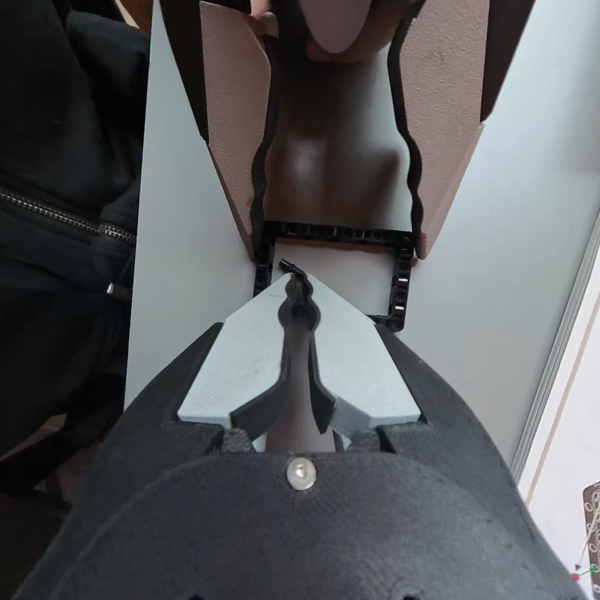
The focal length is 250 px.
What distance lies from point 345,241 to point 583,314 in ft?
0.413

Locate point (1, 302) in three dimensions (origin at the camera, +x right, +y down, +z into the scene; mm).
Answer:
(-168, 2, 142)

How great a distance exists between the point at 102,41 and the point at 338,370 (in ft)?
0.778

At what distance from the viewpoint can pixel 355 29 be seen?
0.099m

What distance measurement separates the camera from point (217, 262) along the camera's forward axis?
163 millimetres

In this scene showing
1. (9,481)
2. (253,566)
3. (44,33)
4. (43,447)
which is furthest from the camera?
(43,447)

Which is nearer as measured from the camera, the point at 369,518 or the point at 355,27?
the point at 369,518

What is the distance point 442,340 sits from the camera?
14.3cm

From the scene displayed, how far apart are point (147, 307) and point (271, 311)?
0.113 meters

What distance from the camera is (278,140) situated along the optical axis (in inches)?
6.22

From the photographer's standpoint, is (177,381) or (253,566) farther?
(177,381)

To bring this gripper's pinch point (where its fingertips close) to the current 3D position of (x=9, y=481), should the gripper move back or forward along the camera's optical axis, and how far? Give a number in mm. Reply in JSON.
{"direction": "forward", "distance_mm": 89}

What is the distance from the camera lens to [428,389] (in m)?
0.071

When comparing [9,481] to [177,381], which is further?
[9,481]

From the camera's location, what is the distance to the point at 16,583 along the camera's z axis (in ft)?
0.695

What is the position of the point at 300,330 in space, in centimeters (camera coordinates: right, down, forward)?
(0.0, 1.9, 15.5)

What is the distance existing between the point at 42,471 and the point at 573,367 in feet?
1.706

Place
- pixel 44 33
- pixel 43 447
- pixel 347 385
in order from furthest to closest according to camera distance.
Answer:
pixel 43 447
pixel 44 33
pixel 347 385

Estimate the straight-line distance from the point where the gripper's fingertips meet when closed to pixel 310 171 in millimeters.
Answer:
66

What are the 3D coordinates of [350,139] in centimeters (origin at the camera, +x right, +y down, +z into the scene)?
(3.0, -9.7, 15.2)

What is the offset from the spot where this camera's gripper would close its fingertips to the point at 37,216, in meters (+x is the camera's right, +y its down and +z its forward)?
(-0.166, -0.039, 0.007)

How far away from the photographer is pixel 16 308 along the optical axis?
0.489ft

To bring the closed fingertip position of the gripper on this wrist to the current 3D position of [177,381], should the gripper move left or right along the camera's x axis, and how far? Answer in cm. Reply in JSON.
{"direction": "left", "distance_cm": 3.5}

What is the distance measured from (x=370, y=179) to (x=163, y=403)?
15.1 centimetres

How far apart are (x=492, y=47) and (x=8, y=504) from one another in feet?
1.408

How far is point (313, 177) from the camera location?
155 mm

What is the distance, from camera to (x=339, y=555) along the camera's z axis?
4.0 centimetres
